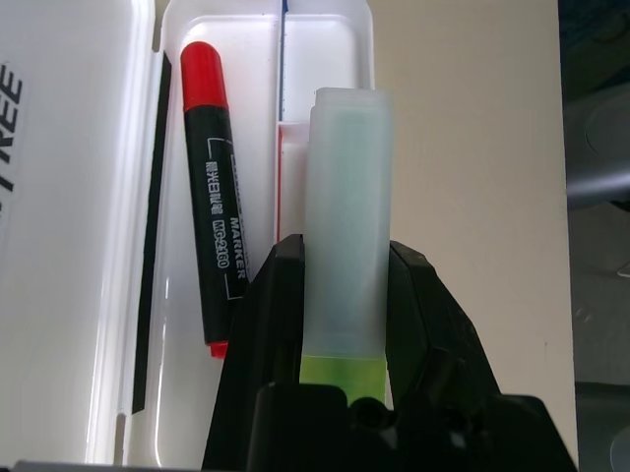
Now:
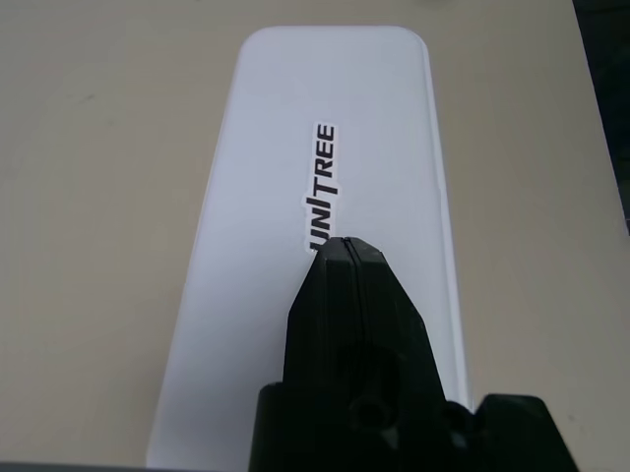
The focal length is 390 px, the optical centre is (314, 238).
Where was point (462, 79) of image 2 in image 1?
[412, 37]
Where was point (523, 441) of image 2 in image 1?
on the gripper
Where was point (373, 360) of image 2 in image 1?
on the gripper
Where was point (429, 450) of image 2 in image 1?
on the gripper
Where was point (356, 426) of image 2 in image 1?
on the gripper
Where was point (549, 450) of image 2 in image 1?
on the gripper
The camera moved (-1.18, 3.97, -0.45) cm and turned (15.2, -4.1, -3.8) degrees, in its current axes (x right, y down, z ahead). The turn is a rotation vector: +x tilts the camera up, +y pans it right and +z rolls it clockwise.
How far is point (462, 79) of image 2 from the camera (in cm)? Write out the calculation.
Same point in image 1: (412, 37)
Lens distortion: small
Corrected for the turn = (412, 37) rotated by (-15.2, 4.1, 3.8) degrees = (441, 159)
Shift in y = 159 - 79 = 80 px
Pixels from centre = 159 - 238 = -79 px
Depth = (focal length * move down - pixels from centre * move ahead) / shift = (390 * 3.97 - (-79) * (-0.45)) / 80 = (1548.3 - 35.55) / 80 = 1512.75 / 80 = 18.9 cm
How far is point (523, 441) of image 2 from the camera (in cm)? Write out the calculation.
Same point in image 1: it moves with the camera, so can't triangulate
Depth by eye ~ 5.7 cm
